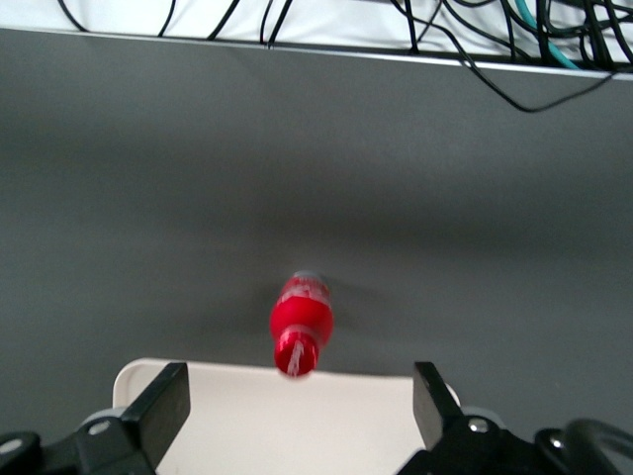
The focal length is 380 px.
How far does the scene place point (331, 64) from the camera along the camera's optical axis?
0.39 meters

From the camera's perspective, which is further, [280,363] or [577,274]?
[577,274]

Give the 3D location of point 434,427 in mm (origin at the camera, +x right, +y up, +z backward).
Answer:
(32, -53, -106)

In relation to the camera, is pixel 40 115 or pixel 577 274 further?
pixel 577 274

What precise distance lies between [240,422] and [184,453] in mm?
73

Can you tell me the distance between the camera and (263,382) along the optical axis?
420 mm

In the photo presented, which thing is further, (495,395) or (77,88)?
(495,395)

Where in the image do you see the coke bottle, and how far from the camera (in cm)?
(302, 323), 28.2 cm

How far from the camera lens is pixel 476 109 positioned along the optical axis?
0.40 meters

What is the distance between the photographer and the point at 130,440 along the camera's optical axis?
0.325 ft

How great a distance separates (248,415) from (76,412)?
19.0 centimetres

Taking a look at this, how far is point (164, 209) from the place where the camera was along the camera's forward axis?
0.40 meters

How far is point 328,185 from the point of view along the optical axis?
40.6cm

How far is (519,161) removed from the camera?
40.8cm

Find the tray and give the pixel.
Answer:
[356, 426]

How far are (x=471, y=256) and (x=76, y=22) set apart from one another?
1.582ft

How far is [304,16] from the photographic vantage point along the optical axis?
39.4 cm

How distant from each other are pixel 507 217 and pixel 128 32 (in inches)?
17.61

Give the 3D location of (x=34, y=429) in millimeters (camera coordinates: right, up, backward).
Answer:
(-317, -212, -417)
